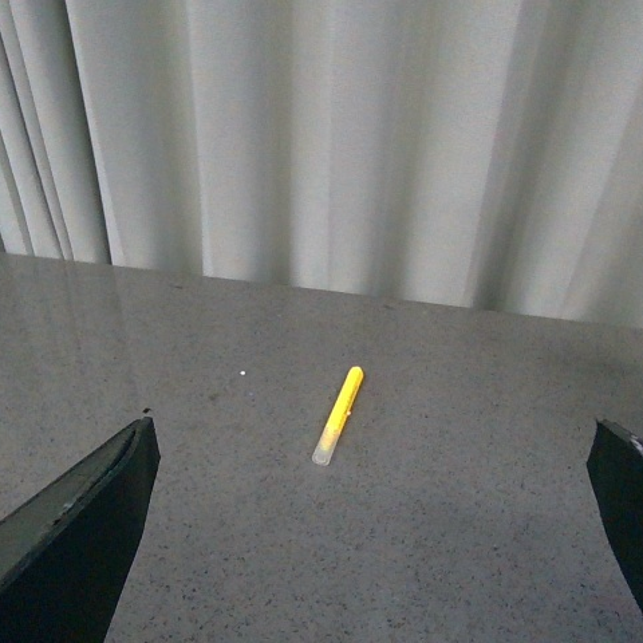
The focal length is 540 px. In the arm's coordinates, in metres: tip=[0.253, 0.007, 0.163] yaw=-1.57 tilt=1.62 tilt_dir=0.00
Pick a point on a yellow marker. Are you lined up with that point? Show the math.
Yellow marker: at (342, 407)
Where the gripper would land if lowered straight down: below the picture
Offset right in the picture: about 0.020 m
Offset up in the picture: about 0.330 m
Picture right, in the arm's axes = (cos(yaw), sin(yaw)) = (cos(-1.57), sin(-1.57)) = (0.001, -1.000)
Picture up, in the arm's axes = (-sin(yaw), cos(yaw)) = (1.000, 0.001)
Move = offset right * picture right + offset up * picture up = 0.020 * (0.001, -1.000) + 0.330 * (1.000, 0.001) = (0.330, -0.020) m
Goal = tip + move = (0.253, 0.007) + (0.330, -0.020) = (0.583, -0.013) m
Length of the move = sqrt(0.330^2 + (-0.020)^2) = 0.331 m
Lined up (within 0.02 m)? 0.331 >= 0.02, so no
